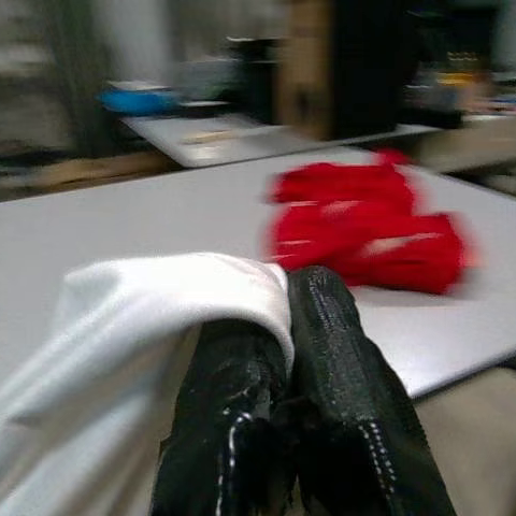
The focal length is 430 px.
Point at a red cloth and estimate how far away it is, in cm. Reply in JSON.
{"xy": [412, 252], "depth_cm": 45.2}
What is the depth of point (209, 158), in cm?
95.3
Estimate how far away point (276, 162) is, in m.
0.86
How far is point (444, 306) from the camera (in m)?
0.42
